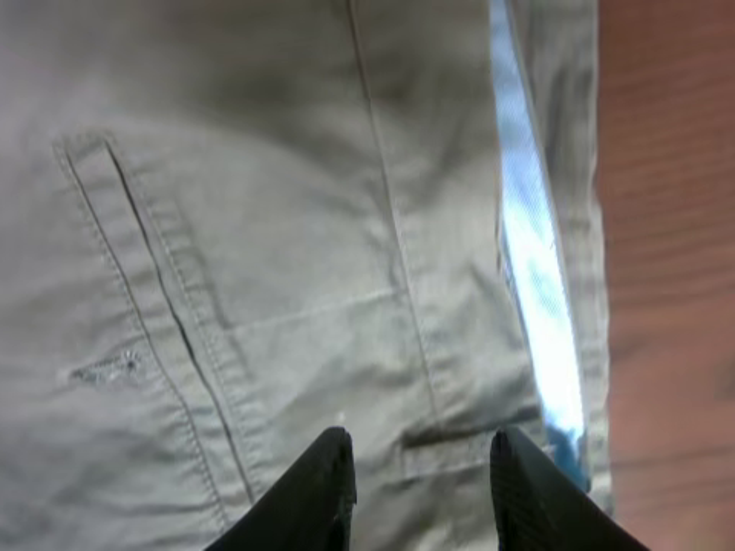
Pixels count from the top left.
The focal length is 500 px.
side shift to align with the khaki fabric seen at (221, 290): left by 0.072 m
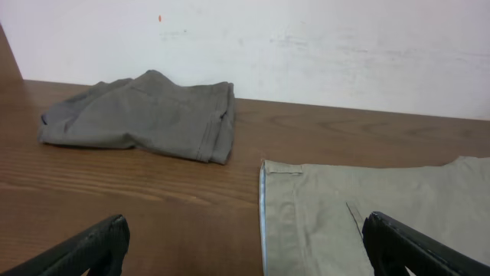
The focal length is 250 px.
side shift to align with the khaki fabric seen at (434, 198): right by 0.275 m
